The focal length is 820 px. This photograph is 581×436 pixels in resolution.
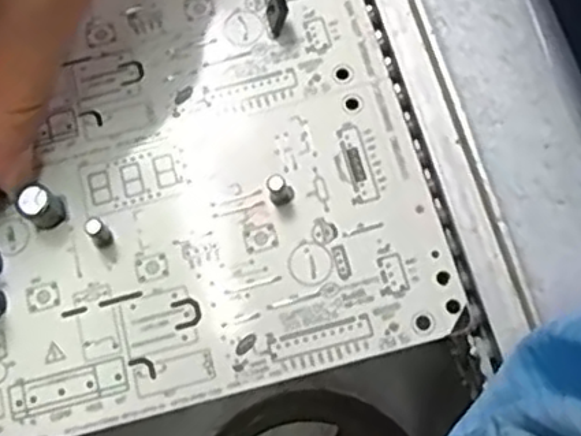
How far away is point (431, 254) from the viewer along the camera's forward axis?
0.230 meters

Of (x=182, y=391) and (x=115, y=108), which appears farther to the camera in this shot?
(x=115, y=108)

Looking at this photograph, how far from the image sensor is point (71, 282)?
231 millimetres

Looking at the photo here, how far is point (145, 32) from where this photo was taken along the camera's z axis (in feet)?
0.823

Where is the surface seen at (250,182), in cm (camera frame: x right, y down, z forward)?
(-1.2, -1.0, 23.7)

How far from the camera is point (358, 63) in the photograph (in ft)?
0.807

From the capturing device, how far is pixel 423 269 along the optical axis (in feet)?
0.751

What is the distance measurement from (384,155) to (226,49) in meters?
0.059

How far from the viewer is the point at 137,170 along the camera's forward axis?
239mm

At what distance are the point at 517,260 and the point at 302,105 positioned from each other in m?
0.075

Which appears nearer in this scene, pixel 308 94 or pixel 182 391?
pixel 182 391

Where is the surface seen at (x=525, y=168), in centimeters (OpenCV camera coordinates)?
(6.3, -1.3, 22.5)

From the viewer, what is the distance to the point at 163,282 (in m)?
0.230

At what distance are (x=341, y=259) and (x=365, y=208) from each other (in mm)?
16

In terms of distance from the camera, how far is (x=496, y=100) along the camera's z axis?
0.231 metres

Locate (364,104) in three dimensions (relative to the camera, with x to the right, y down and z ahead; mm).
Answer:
(22, -34, 242)

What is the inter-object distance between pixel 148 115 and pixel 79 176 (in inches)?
1.08

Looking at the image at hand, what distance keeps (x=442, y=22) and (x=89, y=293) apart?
0.418 ft

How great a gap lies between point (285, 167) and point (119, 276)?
0.057 m

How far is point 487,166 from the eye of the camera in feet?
0.741
